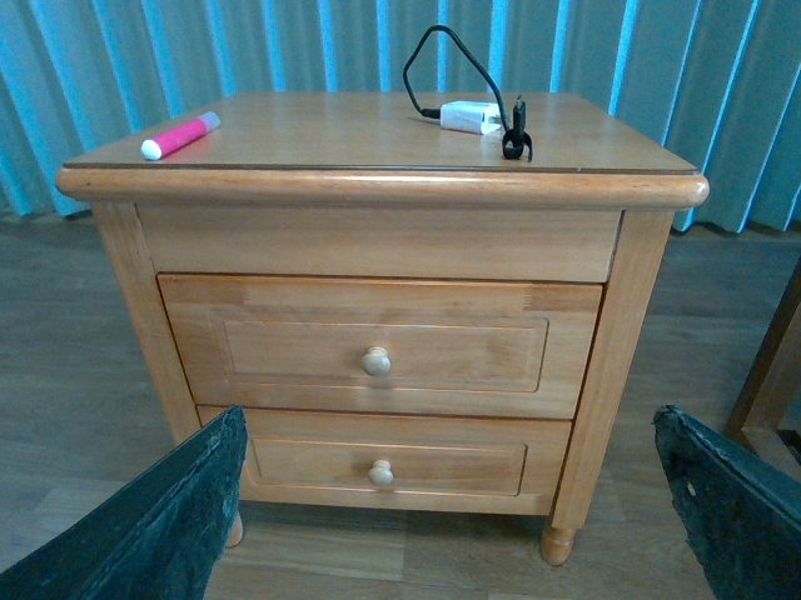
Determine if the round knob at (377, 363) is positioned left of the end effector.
yep
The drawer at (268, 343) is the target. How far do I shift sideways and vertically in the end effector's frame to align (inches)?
left: 5.0 inches and down: 7.2 inches
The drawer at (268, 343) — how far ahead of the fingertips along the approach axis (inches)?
11.6 inches
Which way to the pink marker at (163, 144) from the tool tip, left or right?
left
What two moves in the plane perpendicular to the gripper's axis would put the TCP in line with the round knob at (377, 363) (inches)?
left: 1.2 inches and down: 7.3 inches
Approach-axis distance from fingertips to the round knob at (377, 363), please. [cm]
26.9 centimetres
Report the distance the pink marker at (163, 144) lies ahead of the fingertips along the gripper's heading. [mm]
326 millimetres
